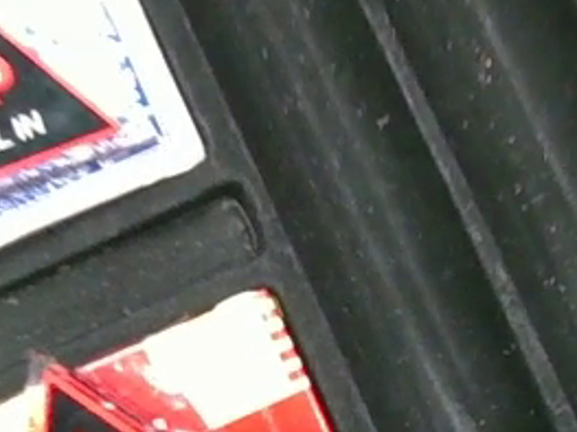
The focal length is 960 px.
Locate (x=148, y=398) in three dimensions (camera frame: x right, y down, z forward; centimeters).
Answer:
(-3.4, 4.4, 22.6)

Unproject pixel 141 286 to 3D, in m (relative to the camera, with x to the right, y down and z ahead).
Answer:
(-0.039, 0.019, 0.249)

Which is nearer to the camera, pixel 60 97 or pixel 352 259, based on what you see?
pixel 60 97

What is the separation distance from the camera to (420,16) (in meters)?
0.258

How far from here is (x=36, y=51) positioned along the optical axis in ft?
0.762

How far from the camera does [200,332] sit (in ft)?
0.752

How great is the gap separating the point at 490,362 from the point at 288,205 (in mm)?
65

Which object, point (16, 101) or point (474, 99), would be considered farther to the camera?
point (474, 99)

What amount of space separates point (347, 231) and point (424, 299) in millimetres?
27

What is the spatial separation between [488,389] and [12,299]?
4.97 inches

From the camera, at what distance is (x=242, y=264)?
0.778 ft

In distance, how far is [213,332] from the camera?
9.02 inches

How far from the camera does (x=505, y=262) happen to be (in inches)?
9.90

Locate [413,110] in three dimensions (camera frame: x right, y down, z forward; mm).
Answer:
(30, -26, 237)

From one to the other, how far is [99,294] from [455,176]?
96 mm

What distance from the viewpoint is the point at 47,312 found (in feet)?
0.814

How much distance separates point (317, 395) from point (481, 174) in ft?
0.242

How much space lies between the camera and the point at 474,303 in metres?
0.244

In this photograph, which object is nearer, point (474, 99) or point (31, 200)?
point (31, 200)

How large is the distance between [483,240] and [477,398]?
0.142 ft

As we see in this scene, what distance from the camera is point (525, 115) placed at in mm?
256
